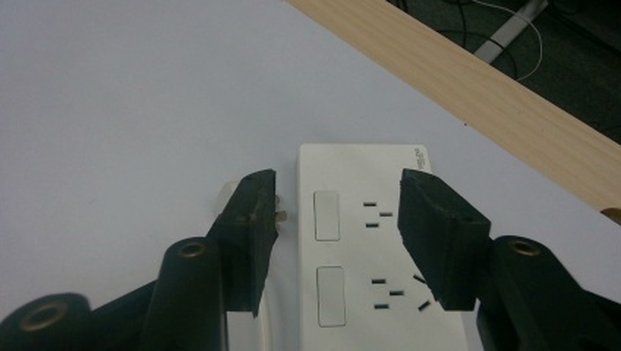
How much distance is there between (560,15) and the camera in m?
1.276

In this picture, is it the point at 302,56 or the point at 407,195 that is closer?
the point at 407,195

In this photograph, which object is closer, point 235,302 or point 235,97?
point 235,302

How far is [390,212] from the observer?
0.617 feet

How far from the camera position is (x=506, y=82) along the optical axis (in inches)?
11.77

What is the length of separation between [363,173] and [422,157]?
41 mm

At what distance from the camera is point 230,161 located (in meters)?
0.222

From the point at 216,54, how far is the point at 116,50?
0.080m

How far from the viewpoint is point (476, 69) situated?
0.993ft

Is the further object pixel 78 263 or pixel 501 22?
pixel 501 22

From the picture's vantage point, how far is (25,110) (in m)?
0.227

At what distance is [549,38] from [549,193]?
4.430 feet

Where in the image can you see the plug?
(229, 198)

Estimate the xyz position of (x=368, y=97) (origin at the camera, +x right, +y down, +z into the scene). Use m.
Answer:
(0.046, -0.062, 0.254)

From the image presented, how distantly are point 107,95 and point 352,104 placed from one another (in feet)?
0.609

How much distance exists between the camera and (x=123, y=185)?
0.209m

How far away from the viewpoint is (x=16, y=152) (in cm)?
21.3

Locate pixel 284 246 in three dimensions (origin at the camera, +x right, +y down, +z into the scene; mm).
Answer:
(-16, 45, 200)

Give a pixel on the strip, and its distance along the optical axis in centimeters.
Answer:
[366,256], 17.6 centimeters
